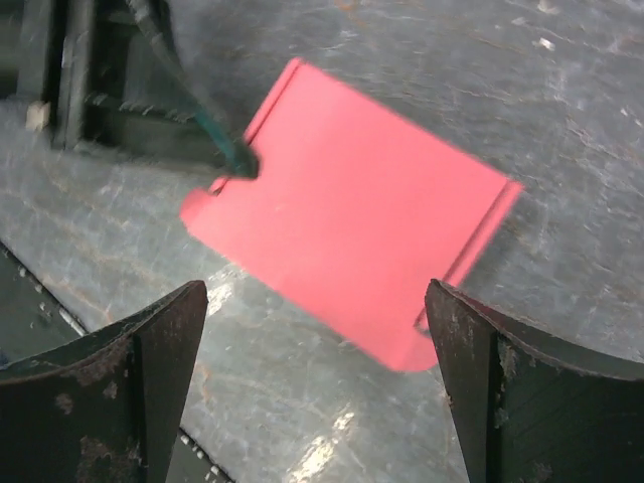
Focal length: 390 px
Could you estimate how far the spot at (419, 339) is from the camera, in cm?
~18.6 cm

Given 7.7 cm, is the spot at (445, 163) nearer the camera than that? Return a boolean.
false

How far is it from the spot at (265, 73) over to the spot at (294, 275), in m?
~0.161 m

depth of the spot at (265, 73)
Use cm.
~27.8 cm

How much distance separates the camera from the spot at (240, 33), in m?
~0.284 m

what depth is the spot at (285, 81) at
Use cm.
~20.7 cm

